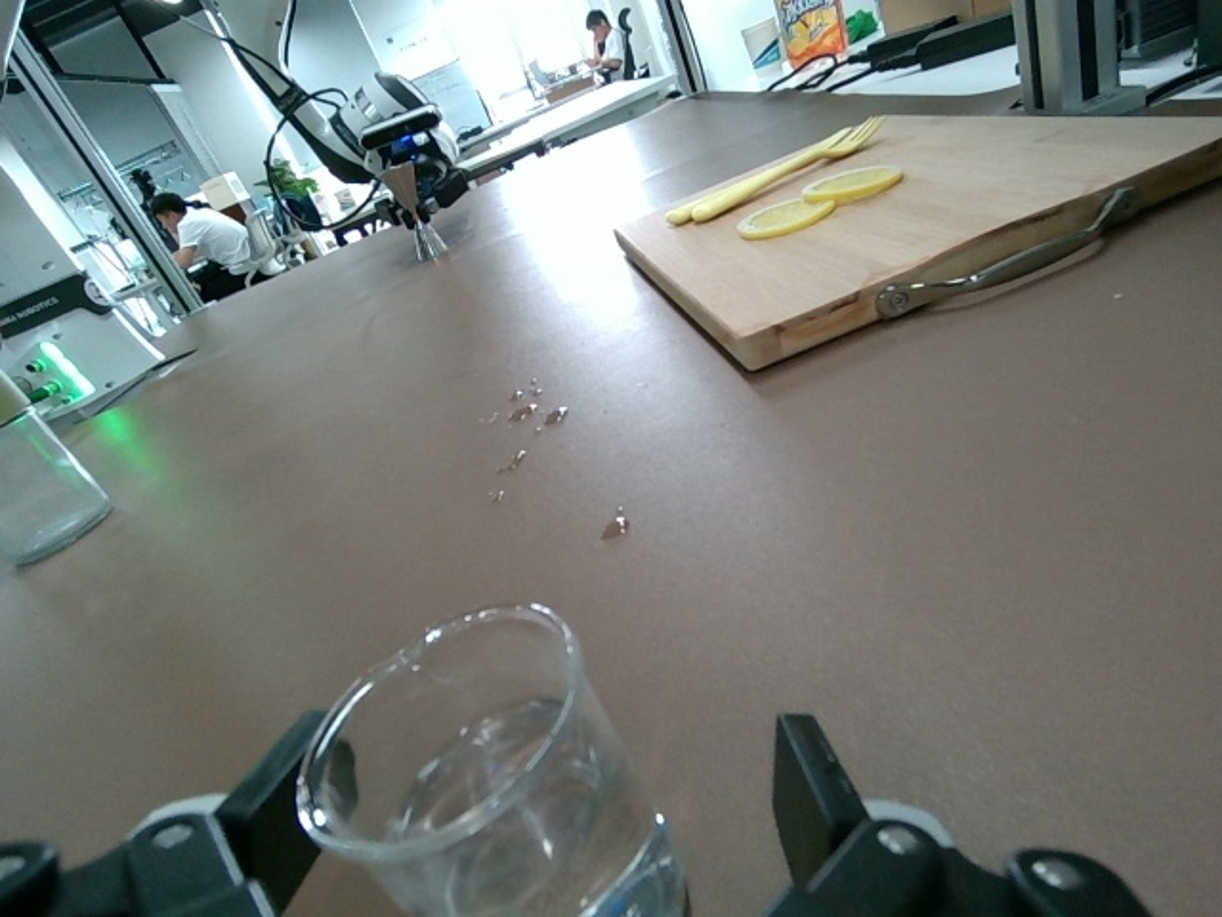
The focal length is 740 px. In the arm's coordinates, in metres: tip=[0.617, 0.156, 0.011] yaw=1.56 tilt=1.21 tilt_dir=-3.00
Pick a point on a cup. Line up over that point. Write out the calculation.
Cup: at (487, 774)
Where the gripper would land: (567, 730)
Gap right in the picture ~ -0.014 m
Gap up in the picture ~ -0.013 m
Picture right, in the arm's axes = (cos(yaw), sin(yaw)) = (cos(1.56), sin(1.56)) = (0.011, 1.000)
Picture up, in the arm's axes = (-sin(yaw), cos(yaw)) = (-1.000, 0.011)
Move = gap right * picture right + gap up * picture up = -0.014 * (0.011, 1.000) + (-0.013) * (-1.000, 0.011) = (0.013, -0.014) m
Goal = tip + move = (0.617, 0.156) + (0.013, -0.014) = (0.630, 0.142) m
Length of the move = sqrt(0.013**2 + (-0.014)**2) = 0.019 m
Lined up before moving (within 0.02 m)? 0.019 < 0.02, so yes
